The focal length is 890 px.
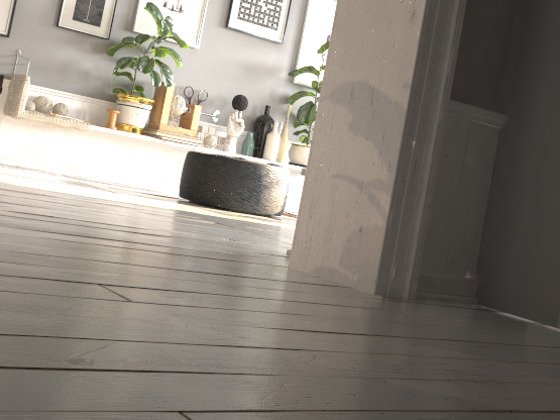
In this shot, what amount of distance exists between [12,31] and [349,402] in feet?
18.4

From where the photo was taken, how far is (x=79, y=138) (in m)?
6.64

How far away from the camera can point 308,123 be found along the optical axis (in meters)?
7.41

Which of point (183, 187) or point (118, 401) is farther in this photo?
point (183, 187)

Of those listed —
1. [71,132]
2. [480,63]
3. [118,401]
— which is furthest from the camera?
[71,132]

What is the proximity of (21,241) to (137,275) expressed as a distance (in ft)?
1.25

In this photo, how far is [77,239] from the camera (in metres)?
2.51

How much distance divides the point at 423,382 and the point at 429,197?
3.89 feet

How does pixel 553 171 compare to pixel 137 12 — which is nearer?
pixel 553 171

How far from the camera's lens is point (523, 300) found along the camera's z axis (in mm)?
2669

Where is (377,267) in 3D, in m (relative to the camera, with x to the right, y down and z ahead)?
(0.28, 0.16, 2.54)

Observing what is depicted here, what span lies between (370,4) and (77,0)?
13.9 feet

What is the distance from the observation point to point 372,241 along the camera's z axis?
8.44ft

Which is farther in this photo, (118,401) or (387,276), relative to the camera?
(387,276)

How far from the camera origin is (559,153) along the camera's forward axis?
2618 millimetres

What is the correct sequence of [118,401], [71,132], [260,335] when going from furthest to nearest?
[71,132] > [260,335] > [118,401]

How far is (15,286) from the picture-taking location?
5.30ft

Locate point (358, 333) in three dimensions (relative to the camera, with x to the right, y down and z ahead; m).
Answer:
(0.16, 0.24, 1.81)

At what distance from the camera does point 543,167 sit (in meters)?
2.66

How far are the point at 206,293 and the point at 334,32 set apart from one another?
3.93 feet

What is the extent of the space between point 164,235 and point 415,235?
97cm

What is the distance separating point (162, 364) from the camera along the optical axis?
48.5 inches

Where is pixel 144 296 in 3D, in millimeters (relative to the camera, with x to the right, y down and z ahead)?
(-265, 167, 1776)
